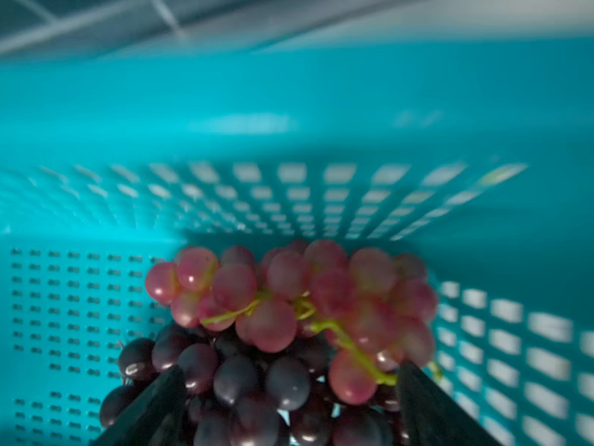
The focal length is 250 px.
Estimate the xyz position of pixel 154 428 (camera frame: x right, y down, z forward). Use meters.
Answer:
(-0.043, 0.057, 0.071)

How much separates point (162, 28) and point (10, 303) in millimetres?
200

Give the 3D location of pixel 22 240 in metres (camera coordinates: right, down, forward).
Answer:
(-0.185, 0.011, 0.156)

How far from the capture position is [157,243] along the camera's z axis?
0.487 feet

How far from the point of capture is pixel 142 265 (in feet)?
0.490

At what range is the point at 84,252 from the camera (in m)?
0.153

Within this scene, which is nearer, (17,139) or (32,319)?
(17,139)

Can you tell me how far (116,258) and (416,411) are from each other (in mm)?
173

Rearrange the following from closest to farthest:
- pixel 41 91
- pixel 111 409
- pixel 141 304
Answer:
pixel 41 91 → pixel 111 409 → pixel 141 304

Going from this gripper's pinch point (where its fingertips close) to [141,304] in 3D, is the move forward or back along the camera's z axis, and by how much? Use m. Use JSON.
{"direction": "forward", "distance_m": 0.057}

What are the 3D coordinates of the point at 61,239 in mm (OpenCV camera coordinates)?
(-154, 10, 154)

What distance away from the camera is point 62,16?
5.94 inches

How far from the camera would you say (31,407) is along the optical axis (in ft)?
0.517

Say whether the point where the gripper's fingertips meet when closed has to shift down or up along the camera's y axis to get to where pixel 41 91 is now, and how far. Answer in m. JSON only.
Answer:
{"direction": "up", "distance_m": 0.077}

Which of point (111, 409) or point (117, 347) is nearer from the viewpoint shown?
point (111, 409)

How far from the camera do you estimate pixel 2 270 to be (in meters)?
0.156

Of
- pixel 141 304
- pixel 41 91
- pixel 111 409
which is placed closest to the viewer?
pixel 41 91

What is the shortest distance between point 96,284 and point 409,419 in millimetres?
184

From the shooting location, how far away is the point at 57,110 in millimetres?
47

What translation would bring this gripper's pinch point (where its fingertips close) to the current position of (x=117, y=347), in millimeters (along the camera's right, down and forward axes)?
(-111, 22, 59)

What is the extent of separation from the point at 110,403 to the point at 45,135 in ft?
0.399

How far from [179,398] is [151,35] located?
0.647 ft

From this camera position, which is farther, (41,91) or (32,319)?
(32,319)

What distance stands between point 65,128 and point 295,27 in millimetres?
151

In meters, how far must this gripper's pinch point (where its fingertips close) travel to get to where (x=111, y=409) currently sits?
0.090

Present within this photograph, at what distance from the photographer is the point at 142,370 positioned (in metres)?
0.113

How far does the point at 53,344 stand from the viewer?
0.156 meters
